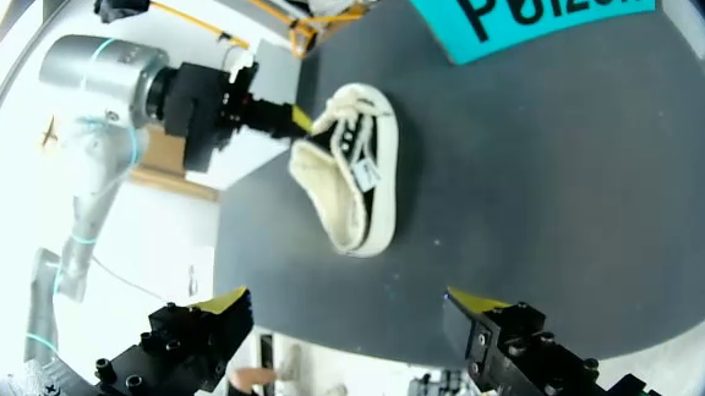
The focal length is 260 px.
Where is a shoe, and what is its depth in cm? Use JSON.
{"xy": [343, 164], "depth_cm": 28.7}
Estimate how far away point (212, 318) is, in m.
0.077
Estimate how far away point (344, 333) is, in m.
0.340
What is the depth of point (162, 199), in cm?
127.2
